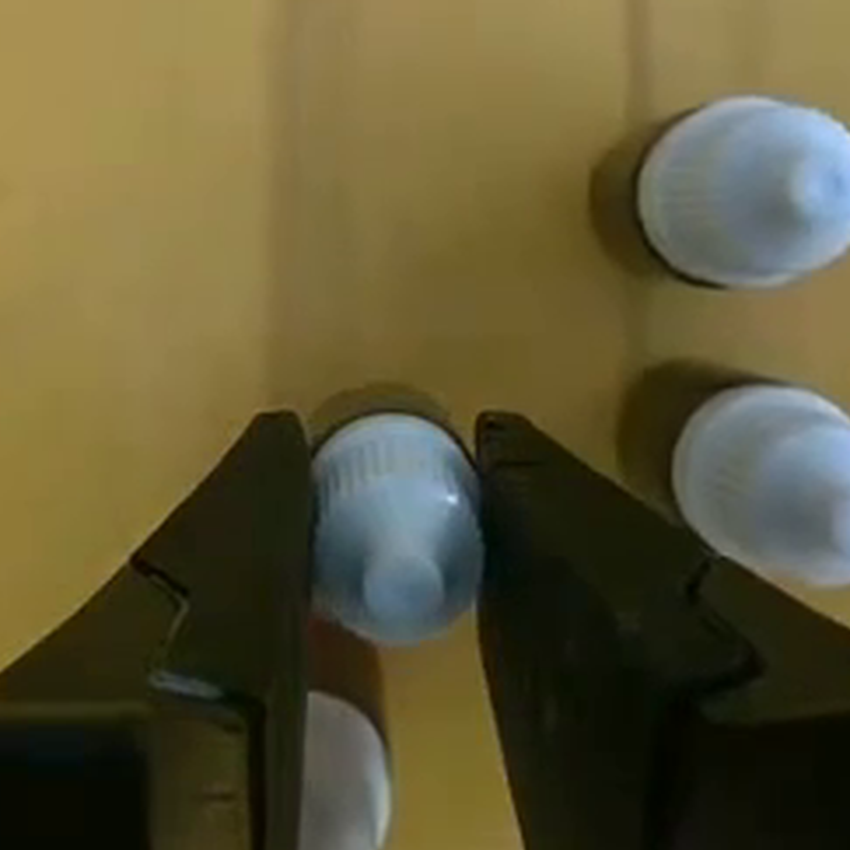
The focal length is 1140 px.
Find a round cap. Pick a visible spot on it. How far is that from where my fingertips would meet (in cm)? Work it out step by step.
Where the fingertips would meet: pixel (410, 475), depth ~ 10.9 cm
Round cap: pixel (753, 183), depth ~ 9.6 cm
Ahead = object depth - fingertip depth = 9.6 - 10.9 = -1.3 cm
Right of the fingertips ~ 2.8 cm
Down from the fingertips ~ -2.7 cm
Distance = sqrt(ahead**2 + right**2 + down**2) = sqrt((-1.3)**2 + 2.8**2 + (-2.7)**2) = 4.1 cm
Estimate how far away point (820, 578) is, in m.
0.098
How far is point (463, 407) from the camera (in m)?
0.141
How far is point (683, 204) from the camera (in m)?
0.104
